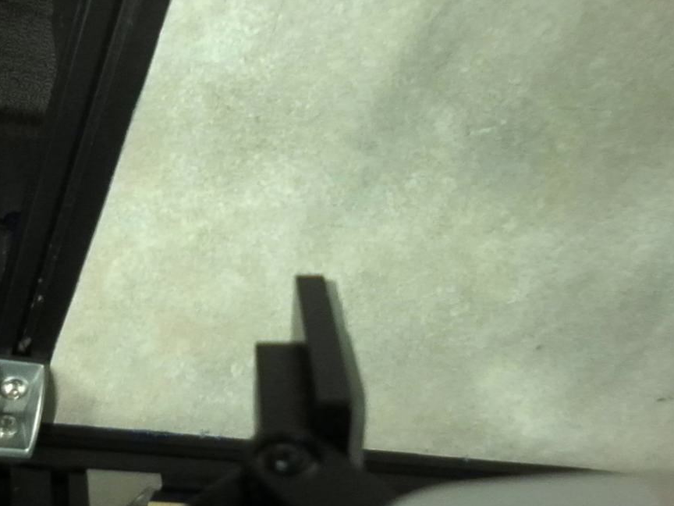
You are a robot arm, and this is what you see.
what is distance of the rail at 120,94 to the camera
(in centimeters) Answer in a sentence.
The distance from the camera to the rail at 120,94 is 22.2 centimetres.
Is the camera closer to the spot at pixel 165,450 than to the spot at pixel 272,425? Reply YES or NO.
NO
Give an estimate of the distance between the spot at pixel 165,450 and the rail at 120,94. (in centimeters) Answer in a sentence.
Measured in 3D, the distance from the spot at pixel 165,450 to the rail at 120,94 is 14.3 centimetres.
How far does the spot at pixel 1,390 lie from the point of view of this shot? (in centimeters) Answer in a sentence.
In camera coordinates, the spot at pixel 1,390 has a depth of 26.6 centimetres.
